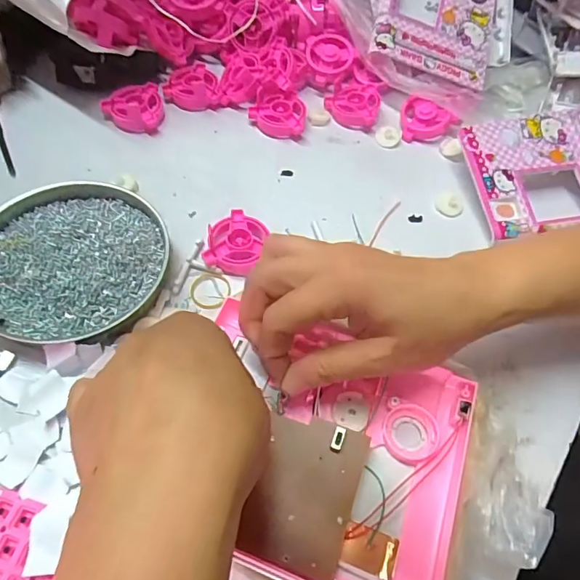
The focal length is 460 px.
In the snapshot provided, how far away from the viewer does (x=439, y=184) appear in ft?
1.369

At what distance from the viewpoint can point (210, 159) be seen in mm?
419

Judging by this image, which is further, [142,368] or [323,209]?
[323,209]

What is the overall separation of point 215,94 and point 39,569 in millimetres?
401

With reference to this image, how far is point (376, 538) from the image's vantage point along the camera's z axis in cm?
23.9

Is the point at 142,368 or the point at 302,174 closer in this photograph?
the point at 142,368

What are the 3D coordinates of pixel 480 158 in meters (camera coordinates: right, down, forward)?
(0.162, -0.112, 0.397)

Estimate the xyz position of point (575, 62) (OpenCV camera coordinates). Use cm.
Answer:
(27.8, -22.1, 45.2)

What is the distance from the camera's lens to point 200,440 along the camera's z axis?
0.511 feet

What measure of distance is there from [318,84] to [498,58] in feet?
0.614

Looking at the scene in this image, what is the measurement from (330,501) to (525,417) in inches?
6.14

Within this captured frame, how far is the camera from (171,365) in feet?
0.592

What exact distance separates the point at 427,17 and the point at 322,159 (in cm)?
19.6

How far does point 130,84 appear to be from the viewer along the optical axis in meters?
0.459

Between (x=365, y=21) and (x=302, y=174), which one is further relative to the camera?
(x=365, y=21)

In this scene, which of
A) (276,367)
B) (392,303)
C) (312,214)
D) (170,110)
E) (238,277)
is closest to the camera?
(392,303)

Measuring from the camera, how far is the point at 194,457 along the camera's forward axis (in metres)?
0.151

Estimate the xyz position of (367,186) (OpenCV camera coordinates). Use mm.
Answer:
(69, -93, 417)

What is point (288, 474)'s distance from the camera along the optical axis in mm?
247

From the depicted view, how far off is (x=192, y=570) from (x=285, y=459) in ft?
0.416

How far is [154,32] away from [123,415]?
1.334 feet

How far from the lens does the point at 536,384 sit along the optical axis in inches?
12.80

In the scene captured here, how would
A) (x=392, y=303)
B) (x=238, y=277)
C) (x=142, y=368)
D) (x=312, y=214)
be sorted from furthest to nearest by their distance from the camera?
1. (x=312, y=214)
2. (x=238, y=277)
3. (x=392, y=303)
4. (x=142, y=368)
